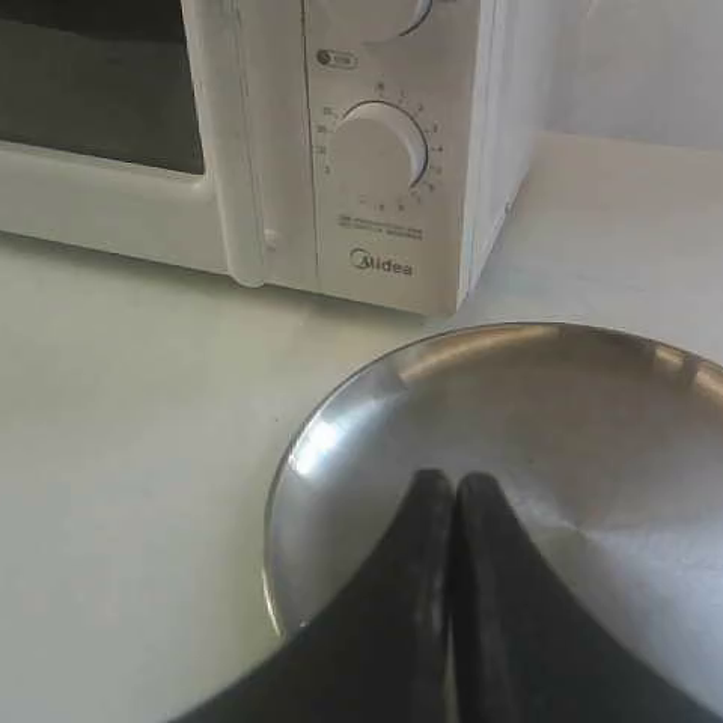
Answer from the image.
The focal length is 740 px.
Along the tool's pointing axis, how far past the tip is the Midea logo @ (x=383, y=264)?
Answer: roughly 30.5cm
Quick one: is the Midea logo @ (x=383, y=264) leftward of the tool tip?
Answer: yes
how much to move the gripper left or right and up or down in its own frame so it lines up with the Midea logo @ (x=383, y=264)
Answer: 3.6cm to the left and 3.9cm down
